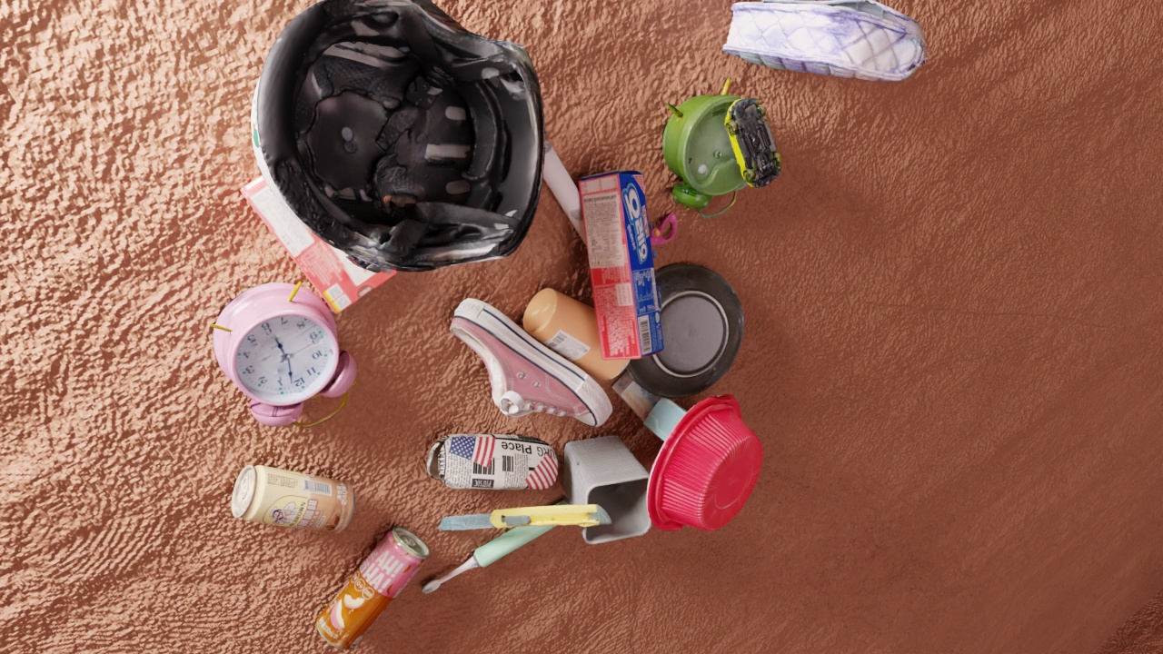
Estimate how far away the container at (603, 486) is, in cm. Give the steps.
Edge pixels: (606, 436), (606, 542)
Real size: about 13.7 cm
Apparent size = 542 - 436 = 106 px
Focal length: about 830 px
Distance = focal length * real size / apparent size = 830 * 13.7 / 106 = 107.3 cm
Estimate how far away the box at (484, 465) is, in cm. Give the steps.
Edge pixels: (426, 460), (558, 463)
Real size: about 15.8 cm
Apparent size = sqrt((558 - 426)^2 + (463 - 460)^2) = 132 px
Distance = focal length * real size / apparent size = 830 * 15.8 / 132 = 99.3 cm
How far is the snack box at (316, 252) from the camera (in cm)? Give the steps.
Edge pixels: (241, 189), (376, 288)
Real size: about 16.2 cm
Apparent size = sqrt((376 - 241)^2 + (288 - 189)^2) = 167 px
Distance = focal length * real size / apparent size = 830 * 16.2 / 167 = 80.5 cm
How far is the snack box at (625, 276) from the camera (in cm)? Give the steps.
Edge pixels: (609, 172), (634, 359)
Real size: about 21.2 cm
Apparent size = sqrt((634 - 609)^2 + (359 - 172)^2) = 189 px
Distance = focal length * real size / apparent size = 830 * 21.2 / 189 = 93.1 cm
